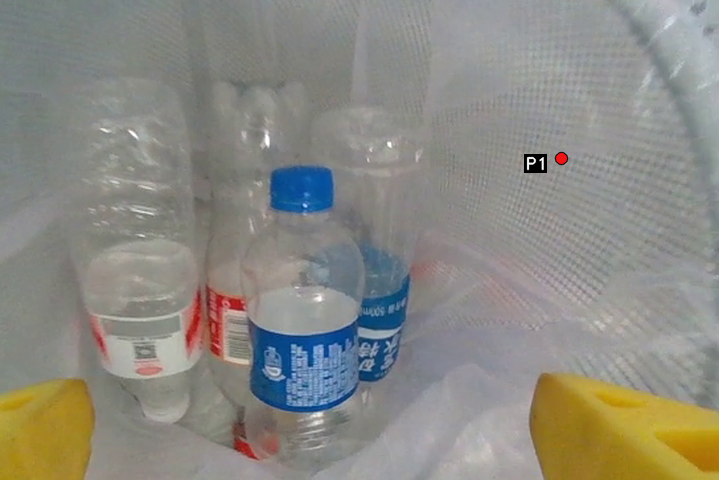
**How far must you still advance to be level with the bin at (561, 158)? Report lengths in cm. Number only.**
12.7

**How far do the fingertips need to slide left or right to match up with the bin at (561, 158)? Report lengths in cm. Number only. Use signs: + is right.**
+10.0

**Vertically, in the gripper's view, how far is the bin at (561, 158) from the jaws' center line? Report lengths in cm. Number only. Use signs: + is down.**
-0.2

